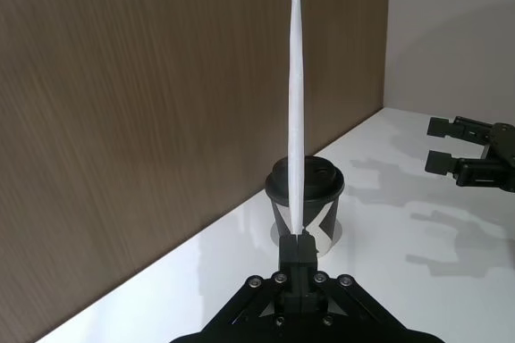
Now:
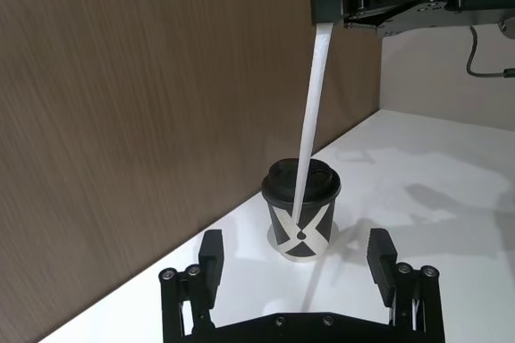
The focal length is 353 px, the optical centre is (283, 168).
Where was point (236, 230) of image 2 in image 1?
[239, 227]
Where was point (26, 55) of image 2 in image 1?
[32, 52]
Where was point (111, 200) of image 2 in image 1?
[115, 197]
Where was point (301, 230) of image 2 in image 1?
[305, 228]
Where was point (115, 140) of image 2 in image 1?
[120, 137]
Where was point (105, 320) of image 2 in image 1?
[109, 315]
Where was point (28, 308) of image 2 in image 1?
[33, 303]
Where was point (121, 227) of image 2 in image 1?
[125, 223]
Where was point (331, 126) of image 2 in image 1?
[333, 124]
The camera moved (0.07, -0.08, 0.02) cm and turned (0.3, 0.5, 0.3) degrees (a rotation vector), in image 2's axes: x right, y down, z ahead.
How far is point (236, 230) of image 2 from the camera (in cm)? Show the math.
Same point in image 1: (239, 227)
Lens distortion: small
With the camera's turn undone = (239, 227) rotated by (-0.3, -0.5, -0.3) degrees = (236, 229)
Shift in y = 229 - 230 = -1 px, too small to triangulate
Depth by eye ≈ 49.0 cm
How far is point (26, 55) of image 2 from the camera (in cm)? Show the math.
Same point in image 1: (32, 52)
Lens distortion: small
With the camera's turn undone = (32, 52) rotated by (-0.3, -0.5, -0.3) degrees = (27, 55)
Shift in x = 27 - 26 = 1 px, too small to triangulate
Depth by eye ≈ 28.6 cm
